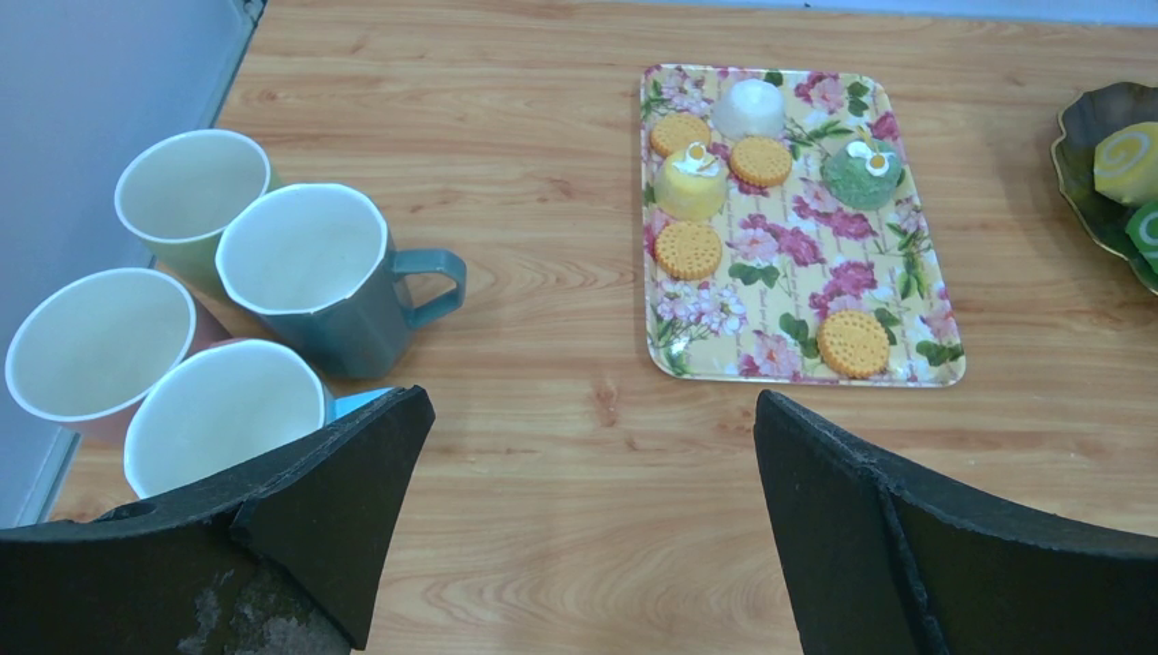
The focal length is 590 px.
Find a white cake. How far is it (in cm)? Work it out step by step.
Location: (750, 108)
Endpoints: (712, 112), (783, 106)
Span in the image = √((783 − 712)² + (112 − 106)²) = 71 px
Real span ≈ 5.6 cm
Distance = focal length × real span ÷ span in the image = 590 × 5.6 ÷ 71 = 46.5 cm
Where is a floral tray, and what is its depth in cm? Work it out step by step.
Location: (822, 258)
Endpoints: (643, 225), (926, 225)
Span in the image = 926 − 643 = 283 px
Real span ≈ 21.4 cm
Distance = focal length × real span ÷ span in the image = 590 × 21.4 ÷ 283 = 44.6 cm
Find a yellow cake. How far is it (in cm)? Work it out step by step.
Location: (693, 173)
Endpoints: (665, 160), (719, 211)
Span in the image = √((719 − 665)² + (211 − 160)²) = 74 px
Real span ≈ 5.5 cm
Distance = focal length × real span ÷ span in the image = 590 × 5.5 ÷ 74 = 43.9 cm
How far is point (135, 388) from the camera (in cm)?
33.0
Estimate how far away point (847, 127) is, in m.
0.501
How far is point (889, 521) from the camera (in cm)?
8.4
